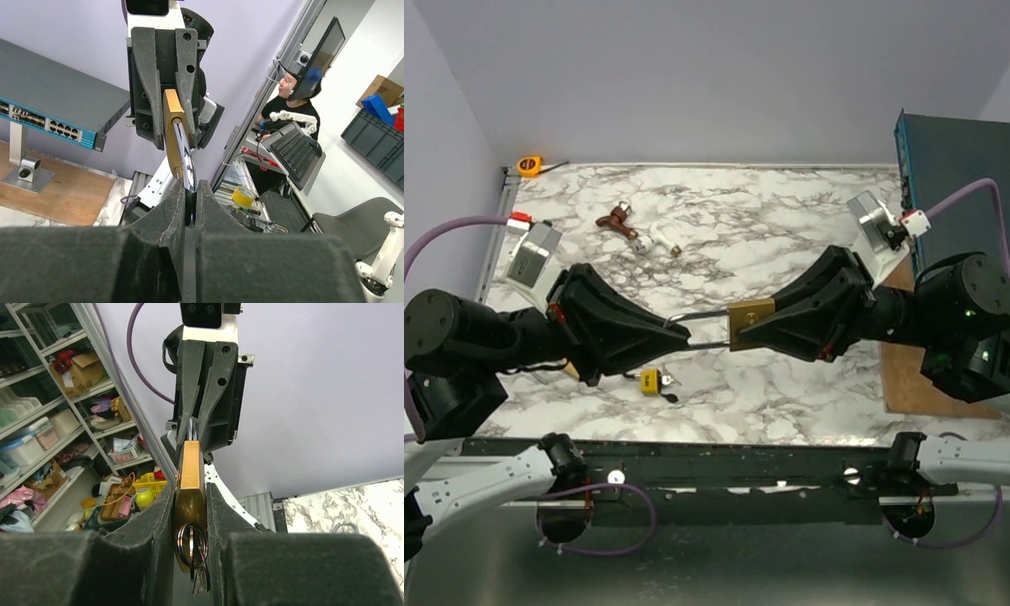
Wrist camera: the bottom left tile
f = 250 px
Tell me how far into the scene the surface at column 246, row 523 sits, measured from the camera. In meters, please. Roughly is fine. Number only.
0.09
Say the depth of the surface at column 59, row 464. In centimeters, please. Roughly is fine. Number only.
232
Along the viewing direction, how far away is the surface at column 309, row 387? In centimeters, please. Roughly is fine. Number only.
67
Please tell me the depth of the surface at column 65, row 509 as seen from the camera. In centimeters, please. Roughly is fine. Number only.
240
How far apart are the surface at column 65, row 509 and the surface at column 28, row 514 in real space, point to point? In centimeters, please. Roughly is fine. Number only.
70
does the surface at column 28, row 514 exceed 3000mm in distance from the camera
no
